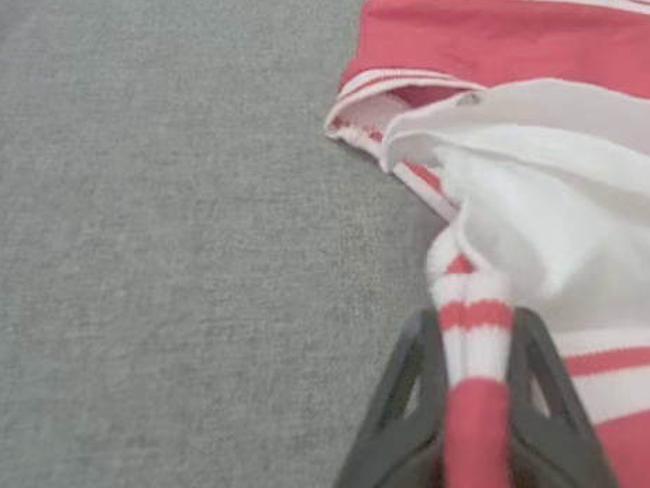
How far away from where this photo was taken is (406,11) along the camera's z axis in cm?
23.9

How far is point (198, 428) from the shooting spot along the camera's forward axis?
0.465ft

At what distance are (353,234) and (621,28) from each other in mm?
137

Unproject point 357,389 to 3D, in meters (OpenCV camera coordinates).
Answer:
(0.007, 0.031, 0.145)

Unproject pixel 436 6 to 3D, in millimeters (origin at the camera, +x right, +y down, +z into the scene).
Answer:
(38, -82, 237)

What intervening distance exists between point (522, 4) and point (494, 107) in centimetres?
9.1

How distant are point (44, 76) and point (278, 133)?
0.256 feet

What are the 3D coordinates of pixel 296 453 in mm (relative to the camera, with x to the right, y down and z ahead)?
(-5, 41, 137)

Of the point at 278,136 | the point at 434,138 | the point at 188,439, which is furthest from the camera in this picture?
the point at 278,136

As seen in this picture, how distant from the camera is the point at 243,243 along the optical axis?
0.175 m

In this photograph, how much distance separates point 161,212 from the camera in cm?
18.4

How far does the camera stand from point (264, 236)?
176 mm

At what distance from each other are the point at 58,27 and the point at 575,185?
0.191 meters

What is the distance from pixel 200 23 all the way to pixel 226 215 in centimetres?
10.3

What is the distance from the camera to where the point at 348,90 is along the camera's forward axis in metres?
0.201

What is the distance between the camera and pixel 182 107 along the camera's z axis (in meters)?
0.216

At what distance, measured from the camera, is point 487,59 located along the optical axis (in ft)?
0.721

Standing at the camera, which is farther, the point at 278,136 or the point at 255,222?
the point at 278,136

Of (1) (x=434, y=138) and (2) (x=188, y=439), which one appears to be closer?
(2) (x=188, y=439)

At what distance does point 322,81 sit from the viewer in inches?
8.83

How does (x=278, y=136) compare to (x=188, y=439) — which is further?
(x=278, y=136)

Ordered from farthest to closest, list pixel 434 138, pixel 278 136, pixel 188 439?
pixel 278 136 → pixel 434 138 → pixel 188 439

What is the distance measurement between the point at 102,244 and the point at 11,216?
26 mm
